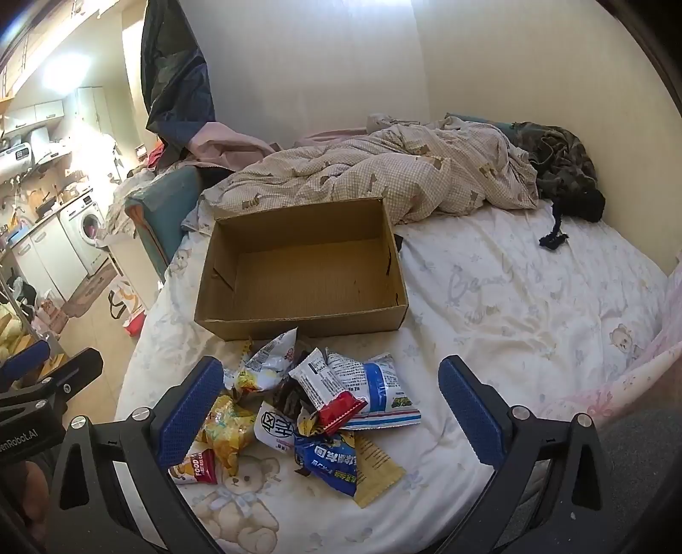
Query: Is it the rumpled checked duvet at pixel x=383, y=170 or the point at x=195, y=212 that's farther from the camera?
Result: The point at x=195, y=212.
Query: If you stretched a string from the point at x=282, y=222 straight to the point at x=450, y=450, how long would it be?
Result: 0.405 meters.
Query: What's the camera depth reading for the red-ended packet at pixel x=328, y=393?
Result: 0.231 meters.
Query: Do you have the bedsheet in sight?
Result: Yes.
